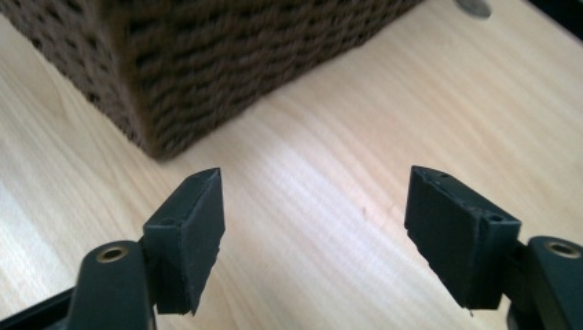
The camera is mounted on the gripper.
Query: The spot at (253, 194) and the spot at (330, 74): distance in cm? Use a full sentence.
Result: Between the spot at (253, 194) and the spot at (330, 74), the distance is 11.8 centimetres.
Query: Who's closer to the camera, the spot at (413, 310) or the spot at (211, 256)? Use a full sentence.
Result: Between the spot at (413, 310) and the spot at (211, 256), the one more in the foreground is the spot at (211, 256).
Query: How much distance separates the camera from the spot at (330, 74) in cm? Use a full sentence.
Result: The spot at (330, 74) sits 23.6 centimetres from the camera.
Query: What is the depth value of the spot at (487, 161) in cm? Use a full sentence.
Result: The estimated depth of the spot at (487, 161) from the camera is 23.8 centimetres.
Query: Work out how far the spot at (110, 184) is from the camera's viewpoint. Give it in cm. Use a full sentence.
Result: The photo places the spot at (110, 184) at a depth of 16.2 centimetres.
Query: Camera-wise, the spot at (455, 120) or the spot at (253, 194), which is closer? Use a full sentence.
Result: Depth-wise, of the spot at (455, 120) and the spot at (253, 194), the nearer is the spot at (253, 194).
